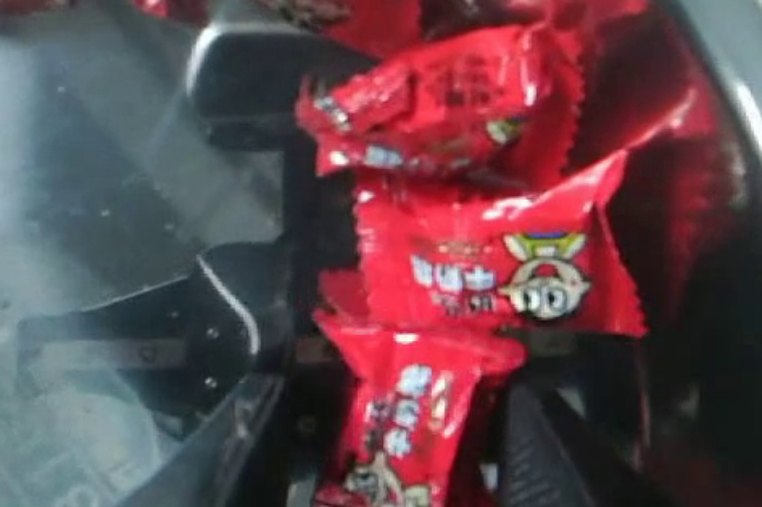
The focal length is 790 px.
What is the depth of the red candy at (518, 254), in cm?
11.6
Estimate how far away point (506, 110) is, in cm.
10.0
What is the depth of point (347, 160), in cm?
10.2
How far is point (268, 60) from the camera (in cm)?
11.6
